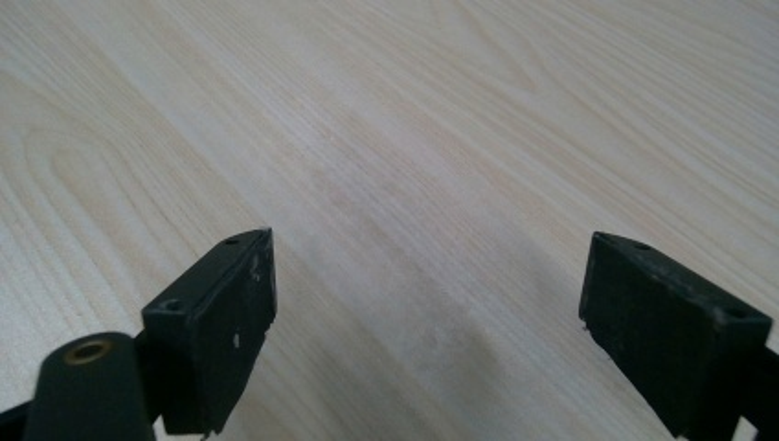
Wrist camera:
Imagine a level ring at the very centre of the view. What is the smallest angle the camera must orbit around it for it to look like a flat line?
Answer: 62 deg
